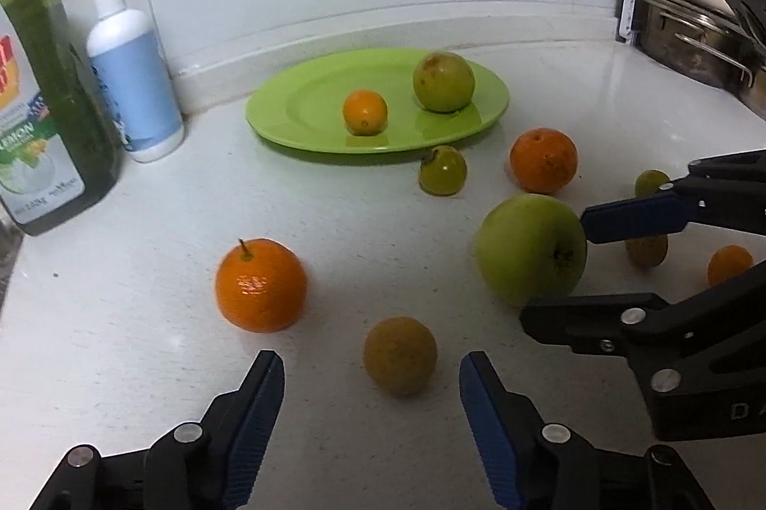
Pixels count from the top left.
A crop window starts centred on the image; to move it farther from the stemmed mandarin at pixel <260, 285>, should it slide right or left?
right
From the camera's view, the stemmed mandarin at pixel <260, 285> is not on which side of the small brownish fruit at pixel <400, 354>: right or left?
right
